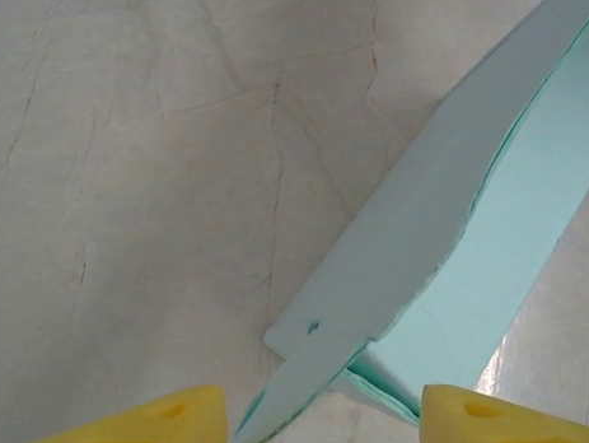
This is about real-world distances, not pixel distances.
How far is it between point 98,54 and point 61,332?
0.13 meters

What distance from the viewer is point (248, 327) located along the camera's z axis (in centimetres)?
22.0

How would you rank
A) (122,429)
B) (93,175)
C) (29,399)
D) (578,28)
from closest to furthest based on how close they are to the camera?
1. (122,429)
2. (578,28)
3. (29,399)
4. (93,175)

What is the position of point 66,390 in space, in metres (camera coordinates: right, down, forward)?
(-0.092, 0.068, 0.206)

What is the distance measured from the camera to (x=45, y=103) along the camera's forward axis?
236 mm

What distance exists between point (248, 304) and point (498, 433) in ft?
0.53

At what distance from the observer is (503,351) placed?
228 millimetres

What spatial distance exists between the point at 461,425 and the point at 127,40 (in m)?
0.24

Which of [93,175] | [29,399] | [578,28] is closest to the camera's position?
[578,28]

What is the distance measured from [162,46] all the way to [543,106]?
183 millimetres

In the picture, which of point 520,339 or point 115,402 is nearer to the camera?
point 115,402

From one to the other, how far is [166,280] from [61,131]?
0.09 m

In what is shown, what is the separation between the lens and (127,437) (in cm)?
7.2

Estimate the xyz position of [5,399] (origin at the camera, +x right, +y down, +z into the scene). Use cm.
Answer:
(-11.5, 7.1, 20.3)

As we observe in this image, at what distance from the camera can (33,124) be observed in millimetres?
233

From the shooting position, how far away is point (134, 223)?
0.742 feet

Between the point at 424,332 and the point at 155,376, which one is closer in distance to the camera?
the point at 424,332

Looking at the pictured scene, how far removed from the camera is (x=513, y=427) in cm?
7.1

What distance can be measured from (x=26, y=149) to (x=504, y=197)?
0.20m

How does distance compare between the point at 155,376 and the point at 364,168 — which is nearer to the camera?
the point at 155,376

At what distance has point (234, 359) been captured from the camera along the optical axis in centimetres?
21.5

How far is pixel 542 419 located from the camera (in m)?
0.07

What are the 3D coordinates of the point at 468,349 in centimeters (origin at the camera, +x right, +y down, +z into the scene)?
(4.4, 3.2, 12.4)
